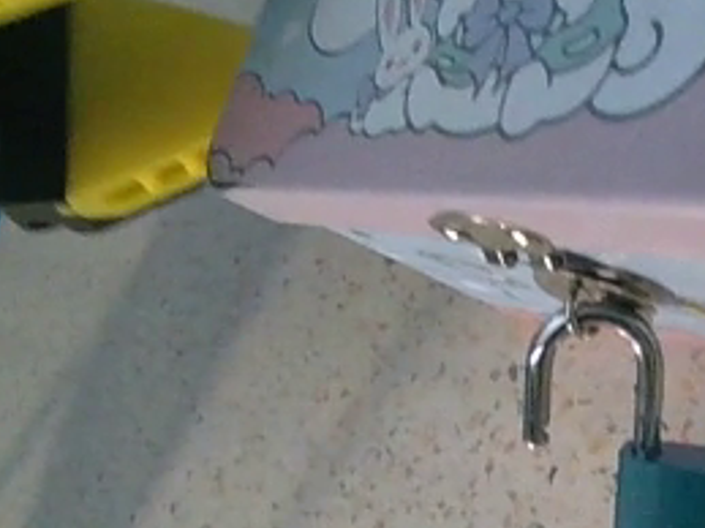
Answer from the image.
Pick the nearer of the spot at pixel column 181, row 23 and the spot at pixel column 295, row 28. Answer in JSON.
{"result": "spot at pixel column 295, row 28"}
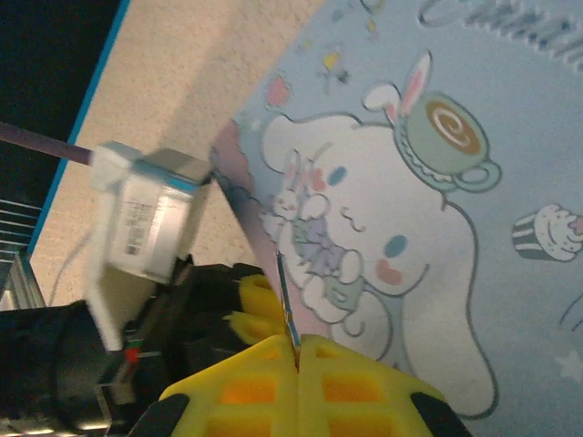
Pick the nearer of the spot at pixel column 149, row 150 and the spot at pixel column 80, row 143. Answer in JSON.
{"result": "spot at pixel column 149, row 150"}
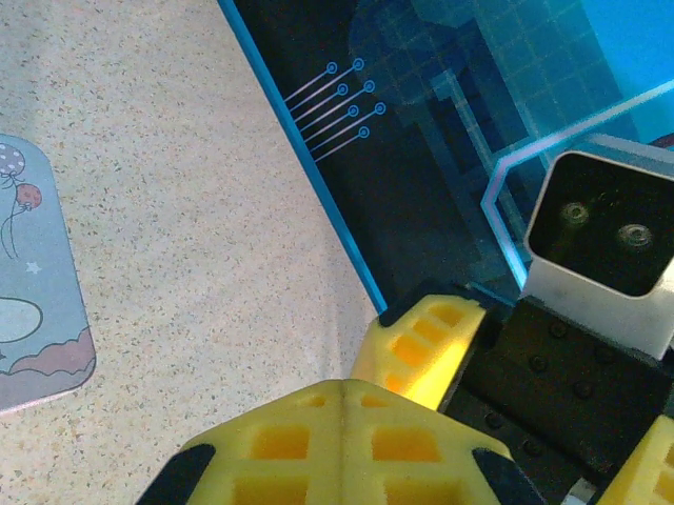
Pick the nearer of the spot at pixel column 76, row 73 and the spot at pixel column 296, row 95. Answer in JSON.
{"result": "spot at pixel column 76, row 73"}
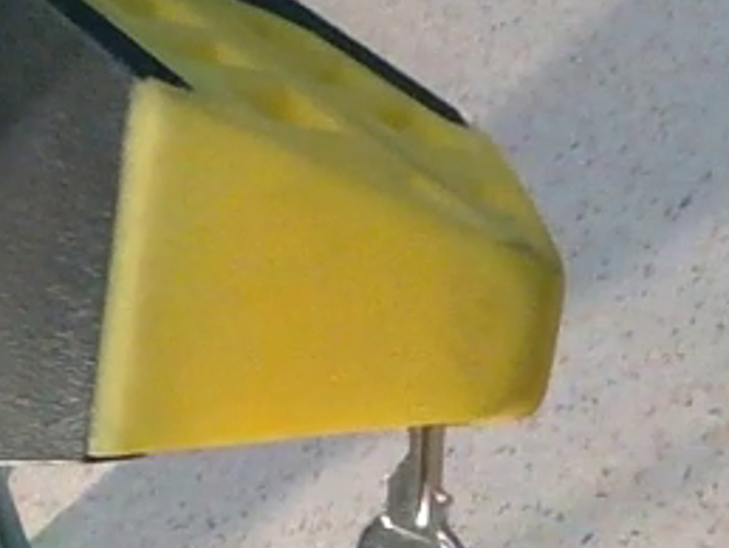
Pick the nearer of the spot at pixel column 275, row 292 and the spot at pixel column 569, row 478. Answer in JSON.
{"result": "spot at pixel column 275, row 292"}
